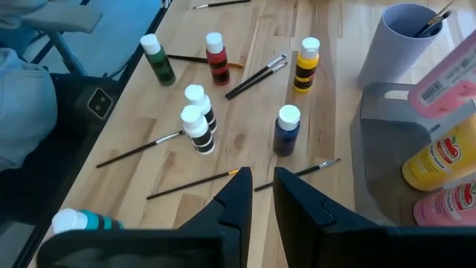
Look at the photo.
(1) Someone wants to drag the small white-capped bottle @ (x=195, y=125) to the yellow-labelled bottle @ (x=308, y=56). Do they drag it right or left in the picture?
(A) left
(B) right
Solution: B
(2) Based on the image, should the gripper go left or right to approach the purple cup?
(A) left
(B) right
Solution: B
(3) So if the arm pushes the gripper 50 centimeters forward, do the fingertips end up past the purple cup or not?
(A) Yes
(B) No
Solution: A
